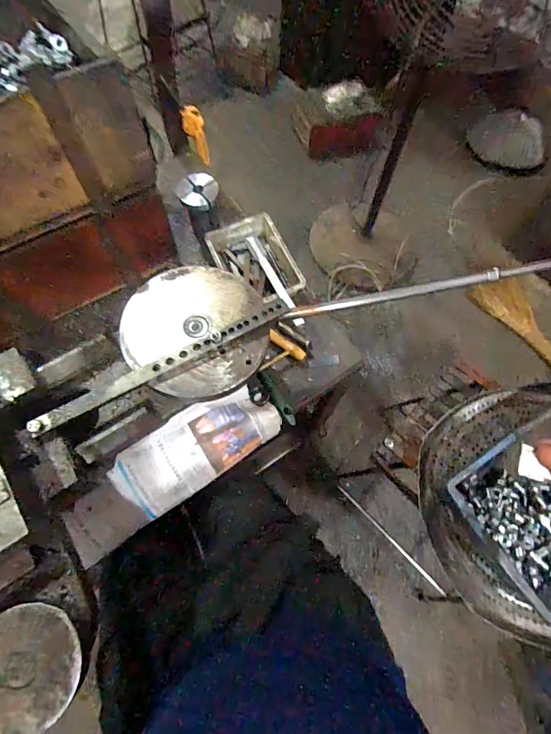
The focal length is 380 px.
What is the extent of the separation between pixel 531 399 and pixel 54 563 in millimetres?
750

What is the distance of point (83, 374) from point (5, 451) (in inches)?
5.09

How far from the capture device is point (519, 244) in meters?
1.544

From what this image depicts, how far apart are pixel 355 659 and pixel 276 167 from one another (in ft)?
6.096

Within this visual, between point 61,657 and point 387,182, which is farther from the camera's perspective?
point 387,182

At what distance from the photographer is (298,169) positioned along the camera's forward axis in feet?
5.782

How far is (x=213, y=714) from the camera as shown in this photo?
0.411 meters

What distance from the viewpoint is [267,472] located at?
0.604 m

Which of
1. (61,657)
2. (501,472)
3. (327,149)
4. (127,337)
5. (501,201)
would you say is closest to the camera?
(61,657)

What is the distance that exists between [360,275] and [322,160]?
0.640 m

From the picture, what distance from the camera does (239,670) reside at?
1.464 ft

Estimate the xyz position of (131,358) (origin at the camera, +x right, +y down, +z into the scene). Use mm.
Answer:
(-177, -10, 461)

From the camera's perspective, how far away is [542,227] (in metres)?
1.479

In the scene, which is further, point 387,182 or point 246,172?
point 246,172

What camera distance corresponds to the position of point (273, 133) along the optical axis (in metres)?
1.747

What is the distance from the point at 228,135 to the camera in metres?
1.739

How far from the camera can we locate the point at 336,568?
21.71 inches

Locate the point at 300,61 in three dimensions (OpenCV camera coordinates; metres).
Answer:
(0.108, -1.343, 1.650)

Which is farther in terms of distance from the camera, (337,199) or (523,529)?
(337,199)

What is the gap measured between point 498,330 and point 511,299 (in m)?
0.134

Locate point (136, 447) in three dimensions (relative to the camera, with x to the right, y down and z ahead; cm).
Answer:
(-19.4, 11.2, 52.6)

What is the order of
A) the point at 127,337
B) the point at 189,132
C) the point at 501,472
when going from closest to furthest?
1. the point at 127,337
2. the point at 501,472
3. the point at 189,132

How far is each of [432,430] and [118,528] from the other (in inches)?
20.57
